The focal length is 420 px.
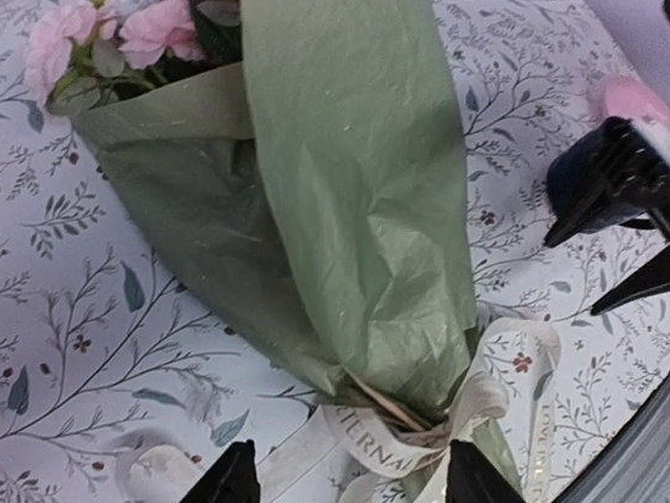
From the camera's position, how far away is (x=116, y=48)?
20.8 cm

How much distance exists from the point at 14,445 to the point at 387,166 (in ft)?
0.999

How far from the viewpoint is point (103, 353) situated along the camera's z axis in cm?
23.4

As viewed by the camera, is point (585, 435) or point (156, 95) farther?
point (585, 435)

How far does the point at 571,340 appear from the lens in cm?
31.7

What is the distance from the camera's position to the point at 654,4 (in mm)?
434

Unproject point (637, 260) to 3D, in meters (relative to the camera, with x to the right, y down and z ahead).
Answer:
(0.326, 0.010, 0.367)

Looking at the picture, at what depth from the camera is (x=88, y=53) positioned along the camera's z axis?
0.202 m

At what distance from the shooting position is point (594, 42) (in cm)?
47.8

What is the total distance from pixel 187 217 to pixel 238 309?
2.43 inches

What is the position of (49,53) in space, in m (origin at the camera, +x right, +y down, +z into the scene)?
(-0.167, -0.115, 0.185)

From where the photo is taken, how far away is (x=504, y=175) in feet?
1.143

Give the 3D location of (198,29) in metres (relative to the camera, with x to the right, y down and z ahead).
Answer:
(-0.082, -0.131, 0.215)

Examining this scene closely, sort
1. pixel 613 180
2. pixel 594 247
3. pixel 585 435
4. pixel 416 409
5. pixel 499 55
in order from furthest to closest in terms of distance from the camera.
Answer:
pixel 499 55, pixel 594 247, pixel 585 435, pixel 416 409, pixel 613 180

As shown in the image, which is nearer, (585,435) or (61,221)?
(61,221)

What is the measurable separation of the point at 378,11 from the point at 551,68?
34.3cm

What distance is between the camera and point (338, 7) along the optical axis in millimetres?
167

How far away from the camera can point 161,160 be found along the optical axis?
243mm

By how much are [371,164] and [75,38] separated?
194 mm

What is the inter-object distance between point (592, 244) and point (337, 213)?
291 millimetres

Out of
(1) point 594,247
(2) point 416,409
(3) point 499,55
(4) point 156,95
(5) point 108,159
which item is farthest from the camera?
(3) point 499,55

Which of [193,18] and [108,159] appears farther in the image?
[108,159]

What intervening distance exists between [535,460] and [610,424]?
3.86 inches
